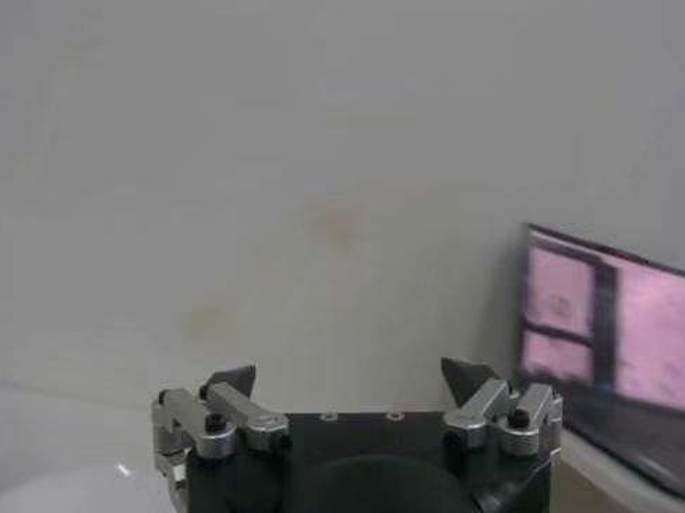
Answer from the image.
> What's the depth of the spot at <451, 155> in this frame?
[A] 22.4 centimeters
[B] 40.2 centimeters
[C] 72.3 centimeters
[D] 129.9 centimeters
C
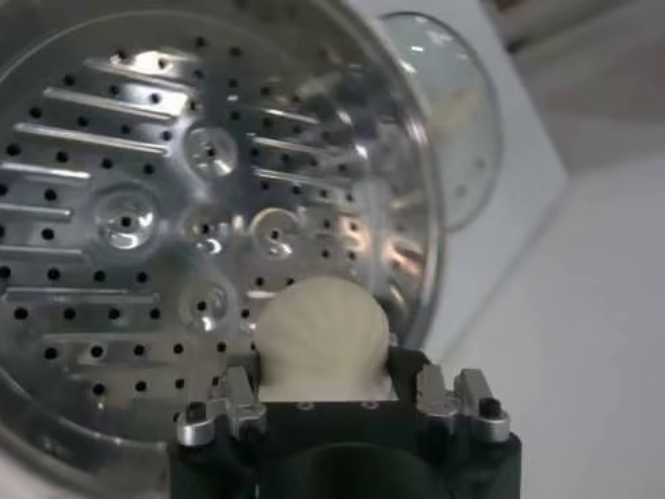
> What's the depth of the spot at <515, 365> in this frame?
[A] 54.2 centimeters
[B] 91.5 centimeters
A
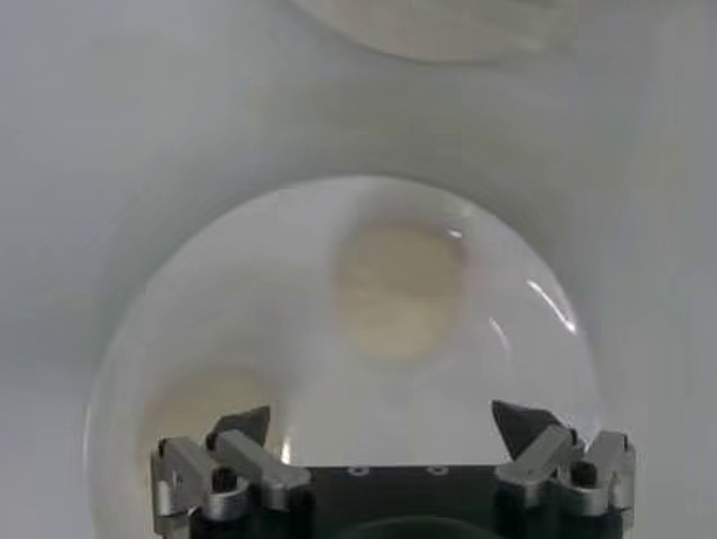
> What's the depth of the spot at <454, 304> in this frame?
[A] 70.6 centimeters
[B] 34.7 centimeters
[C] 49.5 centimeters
B
